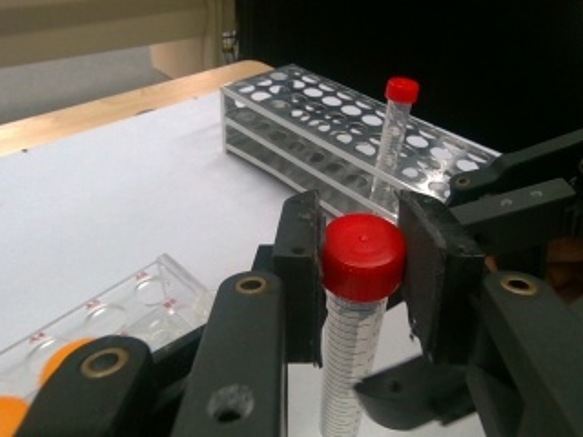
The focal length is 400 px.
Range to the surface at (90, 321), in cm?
18 cm.
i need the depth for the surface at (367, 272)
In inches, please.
4 in.
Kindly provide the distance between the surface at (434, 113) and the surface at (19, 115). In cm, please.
173 cm.
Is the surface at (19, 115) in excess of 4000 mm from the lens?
No.
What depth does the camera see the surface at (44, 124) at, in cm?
47 cm.
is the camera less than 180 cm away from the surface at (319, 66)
Yes.
